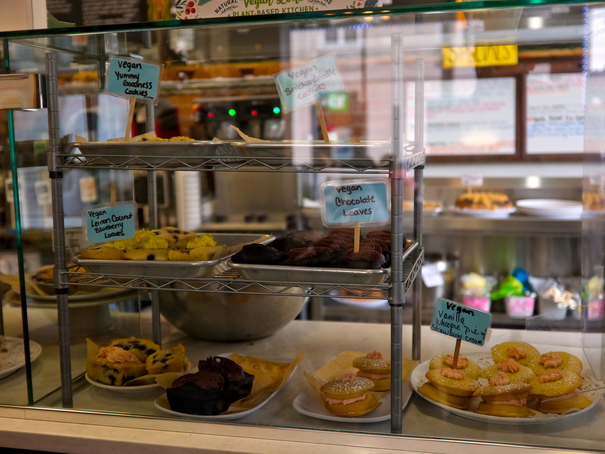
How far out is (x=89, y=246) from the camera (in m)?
1.34

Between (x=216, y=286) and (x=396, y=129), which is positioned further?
(x=216, y=286)

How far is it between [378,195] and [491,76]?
228 centimetres

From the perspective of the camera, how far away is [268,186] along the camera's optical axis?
11.1ft

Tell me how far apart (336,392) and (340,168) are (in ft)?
1.50

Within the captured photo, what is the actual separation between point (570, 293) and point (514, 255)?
36cm

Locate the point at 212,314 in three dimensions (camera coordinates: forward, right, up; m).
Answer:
(1.49, -0.24, -0.24)

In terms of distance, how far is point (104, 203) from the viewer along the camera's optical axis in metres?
1.44

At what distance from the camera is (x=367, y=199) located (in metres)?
1.04

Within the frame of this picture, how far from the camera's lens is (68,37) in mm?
1238

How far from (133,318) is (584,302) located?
122cm

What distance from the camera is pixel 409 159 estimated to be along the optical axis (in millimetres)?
1073

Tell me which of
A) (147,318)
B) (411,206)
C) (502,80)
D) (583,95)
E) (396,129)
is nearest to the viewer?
(396,129)

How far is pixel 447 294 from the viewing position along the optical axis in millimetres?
3052

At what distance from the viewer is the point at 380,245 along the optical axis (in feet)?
3.88

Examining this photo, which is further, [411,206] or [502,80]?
[502,80]

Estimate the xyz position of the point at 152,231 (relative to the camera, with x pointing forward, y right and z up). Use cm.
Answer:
(137, -37, -1)

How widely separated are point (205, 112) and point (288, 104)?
2.17m

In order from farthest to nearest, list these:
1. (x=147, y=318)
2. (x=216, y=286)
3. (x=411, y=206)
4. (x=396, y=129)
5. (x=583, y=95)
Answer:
(x=411, y=206), (x=147, y=318), (x=583, y=95), (x=216, y=286), (x=396, y=129)

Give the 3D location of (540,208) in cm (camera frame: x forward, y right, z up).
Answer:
(281, 123, 9)

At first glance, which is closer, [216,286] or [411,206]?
[216,286]

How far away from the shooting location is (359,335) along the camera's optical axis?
1632 mm

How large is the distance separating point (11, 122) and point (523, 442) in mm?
1254
